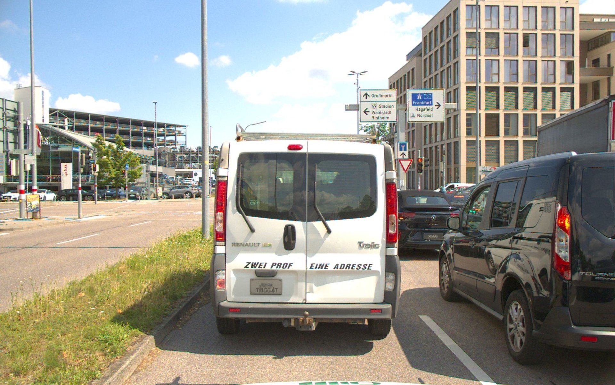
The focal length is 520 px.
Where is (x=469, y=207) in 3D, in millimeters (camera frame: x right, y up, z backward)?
(2073, -225, -6825)

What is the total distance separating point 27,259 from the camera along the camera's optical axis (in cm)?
1173

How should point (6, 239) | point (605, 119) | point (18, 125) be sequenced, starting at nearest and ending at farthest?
point (605, 119), point (6, 239), point (18, 125)

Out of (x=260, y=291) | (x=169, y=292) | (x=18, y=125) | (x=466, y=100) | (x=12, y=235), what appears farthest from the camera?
(x=466, y=100)

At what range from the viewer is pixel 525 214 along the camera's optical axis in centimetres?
474

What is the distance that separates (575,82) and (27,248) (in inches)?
2947

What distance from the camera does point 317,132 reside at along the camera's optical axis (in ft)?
16.3

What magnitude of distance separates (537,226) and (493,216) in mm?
1149

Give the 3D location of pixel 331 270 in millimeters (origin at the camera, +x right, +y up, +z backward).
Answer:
(176, -718, -4800)

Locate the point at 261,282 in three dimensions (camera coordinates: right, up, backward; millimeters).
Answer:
(-488, -844, -4942)

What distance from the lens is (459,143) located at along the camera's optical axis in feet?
233

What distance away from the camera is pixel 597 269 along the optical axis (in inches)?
159

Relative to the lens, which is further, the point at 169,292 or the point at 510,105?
the point at 510,105

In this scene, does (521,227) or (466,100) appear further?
(466,100)

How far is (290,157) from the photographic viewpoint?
194 inches

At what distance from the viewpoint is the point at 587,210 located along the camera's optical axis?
13.4 ft

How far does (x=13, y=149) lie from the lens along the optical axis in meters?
28.7

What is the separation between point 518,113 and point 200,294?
71.9m

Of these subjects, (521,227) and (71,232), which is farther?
(71,232)

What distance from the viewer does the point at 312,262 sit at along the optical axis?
4.83m

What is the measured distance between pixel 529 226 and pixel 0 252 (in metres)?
13.1

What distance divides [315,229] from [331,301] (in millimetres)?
650

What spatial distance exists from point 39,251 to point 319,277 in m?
11.0
